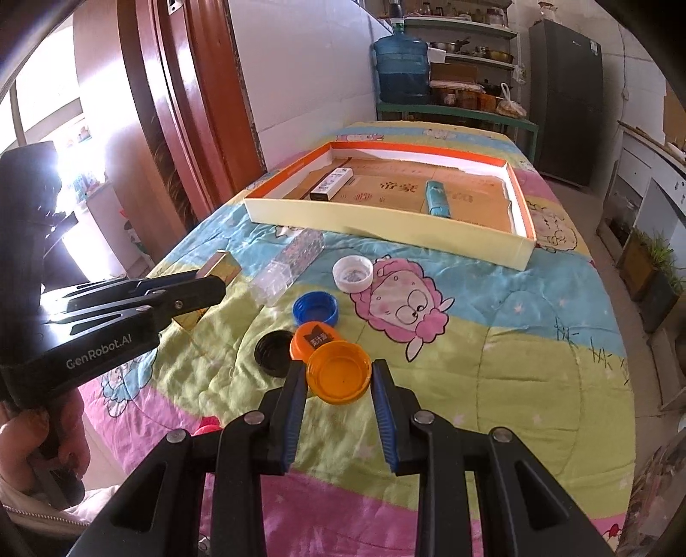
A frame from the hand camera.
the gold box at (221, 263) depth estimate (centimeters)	16
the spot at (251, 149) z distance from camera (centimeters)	39
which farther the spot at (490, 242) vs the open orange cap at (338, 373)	spot at (490, 242)
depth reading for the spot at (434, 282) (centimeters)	19
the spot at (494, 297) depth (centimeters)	18
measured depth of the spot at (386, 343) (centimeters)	16
